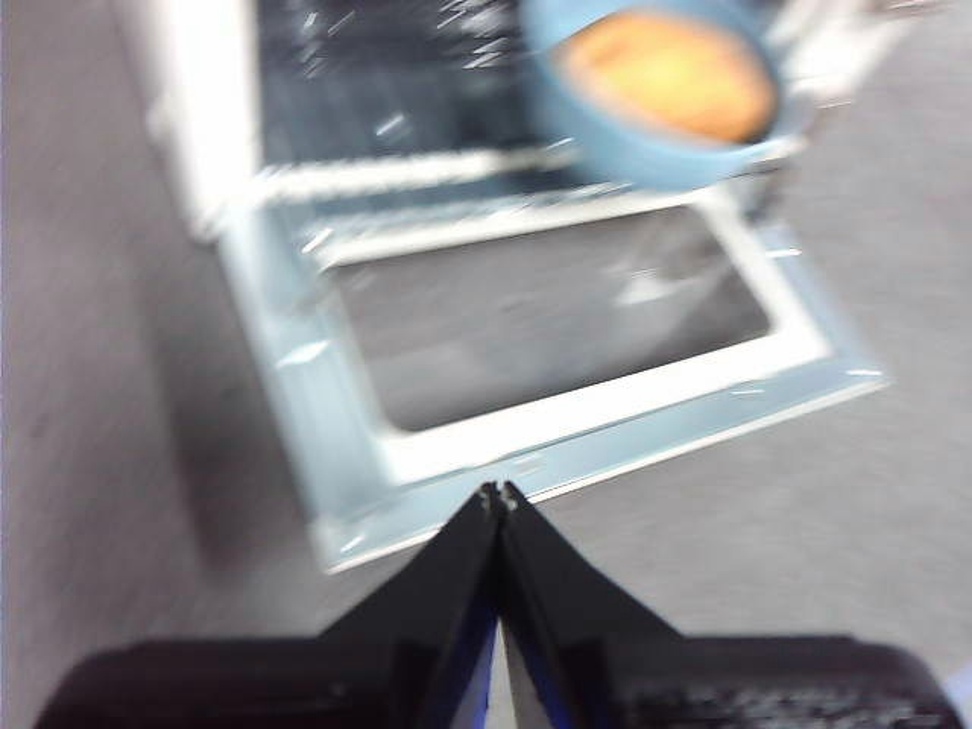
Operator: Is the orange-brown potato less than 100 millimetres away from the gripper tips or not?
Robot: nope
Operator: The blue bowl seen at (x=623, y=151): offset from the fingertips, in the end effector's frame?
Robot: right: 55 millimetres, up: 53 millimetres, forward: 218 millimetres
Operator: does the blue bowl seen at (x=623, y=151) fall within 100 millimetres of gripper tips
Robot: nope
